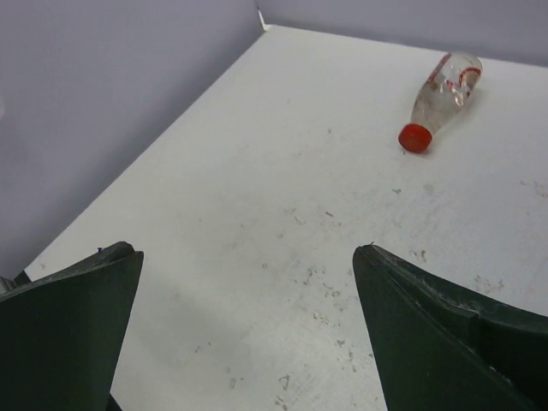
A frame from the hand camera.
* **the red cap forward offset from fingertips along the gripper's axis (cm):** 29.8
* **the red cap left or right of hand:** right
